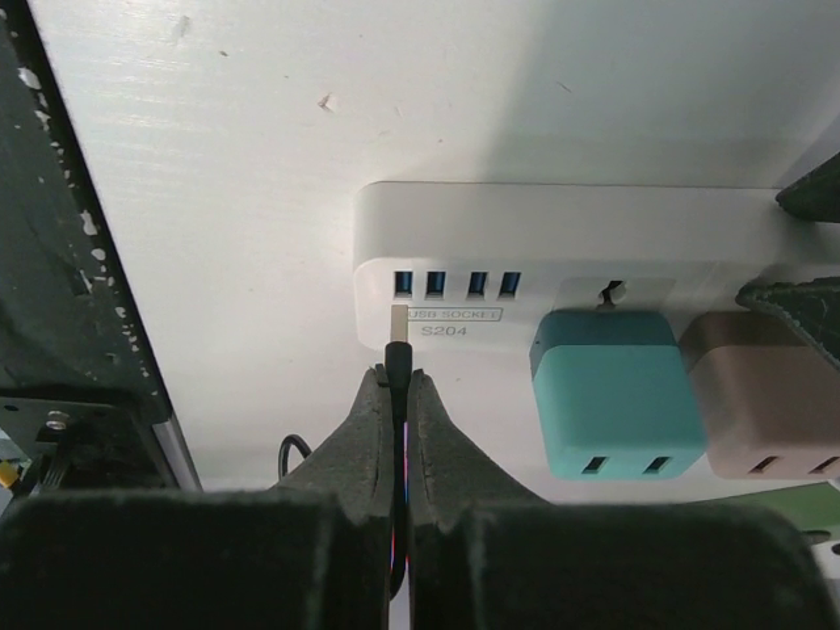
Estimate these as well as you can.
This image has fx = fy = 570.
| the teal adapter seen at (613, 394) - width | 4.2 cm. |
